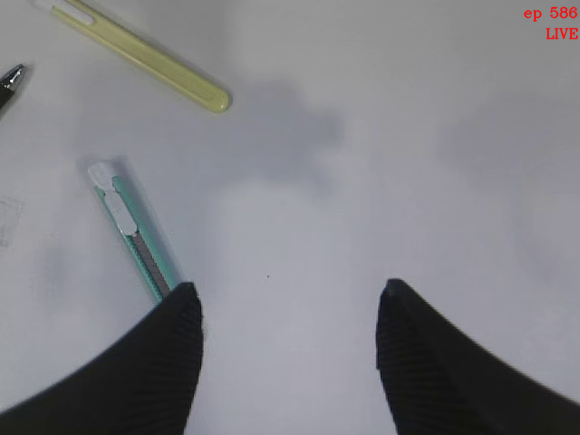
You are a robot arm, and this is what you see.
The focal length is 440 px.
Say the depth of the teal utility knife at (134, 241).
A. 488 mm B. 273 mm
B

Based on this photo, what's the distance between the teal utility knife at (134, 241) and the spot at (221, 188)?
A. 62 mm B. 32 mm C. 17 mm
A

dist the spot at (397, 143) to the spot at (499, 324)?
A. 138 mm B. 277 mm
A

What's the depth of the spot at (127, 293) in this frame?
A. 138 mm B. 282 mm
B

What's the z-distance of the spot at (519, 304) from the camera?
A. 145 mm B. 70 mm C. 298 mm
C

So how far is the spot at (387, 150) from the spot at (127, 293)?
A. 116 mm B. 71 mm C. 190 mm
C

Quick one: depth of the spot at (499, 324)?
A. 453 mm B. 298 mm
B

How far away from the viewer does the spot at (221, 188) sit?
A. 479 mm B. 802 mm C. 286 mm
C

